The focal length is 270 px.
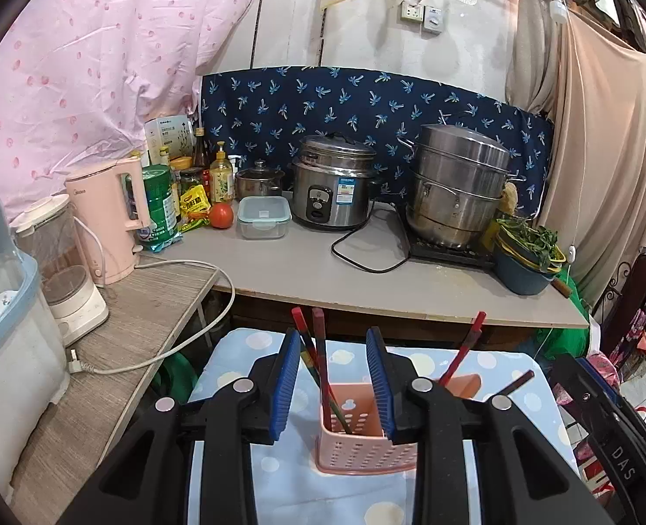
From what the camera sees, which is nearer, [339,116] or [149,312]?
[149,312]

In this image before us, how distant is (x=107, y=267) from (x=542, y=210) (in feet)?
4.580

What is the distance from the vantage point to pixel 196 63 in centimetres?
69.7

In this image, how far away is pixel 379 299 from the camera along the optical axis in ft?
1.805

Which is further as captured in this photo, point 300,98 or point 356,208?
point 300,98

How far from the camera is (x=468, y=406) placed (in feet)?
0.214

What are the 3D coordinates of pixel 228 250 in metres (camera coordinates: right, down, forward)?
(-0.244, -0.030, 0.658)

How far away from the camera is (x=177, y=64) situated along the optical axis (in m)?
0.620

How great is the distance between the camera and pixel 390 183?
100.6cm

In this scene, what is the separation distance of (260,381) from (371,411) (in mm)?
248

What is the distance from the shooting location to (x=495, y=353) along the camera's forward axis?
1.514 ft

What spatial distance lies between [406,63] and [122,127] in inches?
40.56

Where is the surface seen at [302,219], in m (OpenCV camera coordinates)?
(-0.061, -0.127, 0.791)

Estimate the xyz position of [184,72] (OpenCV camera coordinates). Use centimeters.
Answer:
(-49.5, -66.8, 67.0)

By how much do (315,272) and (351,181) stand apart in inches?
11.19

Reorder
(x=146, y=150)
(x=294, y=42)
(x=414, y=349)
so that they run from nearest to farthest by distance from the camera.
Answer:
(x=414, y=349) → (x=146, y=150) → (x=294, y=42)

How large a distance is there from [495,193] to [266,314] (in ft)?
2.314

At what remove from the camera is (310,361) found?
21.8 centimetres

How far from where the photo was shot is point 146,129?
690mm

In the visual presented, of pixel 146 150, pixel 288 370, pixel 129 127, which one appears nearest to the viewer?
pixel 288 370

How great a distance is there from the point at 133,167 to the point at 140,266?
22.3cm

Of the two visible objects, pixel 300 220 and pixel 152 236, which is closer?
pixel 152 236

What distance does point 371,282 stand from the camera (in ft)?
1.964
